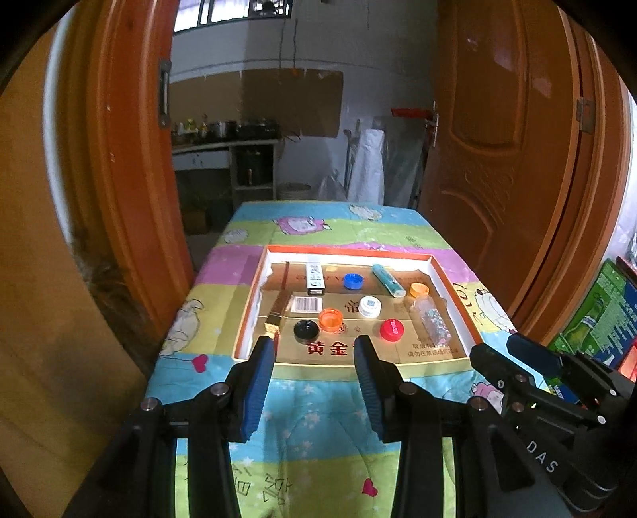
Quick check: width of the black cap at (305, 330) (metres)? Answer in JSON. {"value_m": 0.030}
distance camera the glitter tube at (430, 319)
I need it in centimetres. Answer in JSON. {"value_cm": 30.0}
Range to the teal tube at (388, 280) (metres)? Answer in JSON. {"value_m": 0.370}
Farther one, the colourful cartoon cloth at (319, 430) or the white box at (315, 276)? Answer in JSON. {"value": "white box"}
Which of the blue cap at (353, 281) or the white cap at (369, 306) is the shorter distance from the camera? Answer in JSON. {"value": "white cap"}
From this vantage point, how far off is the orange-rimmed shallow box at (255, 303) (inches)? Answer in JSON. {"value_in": 12.7}
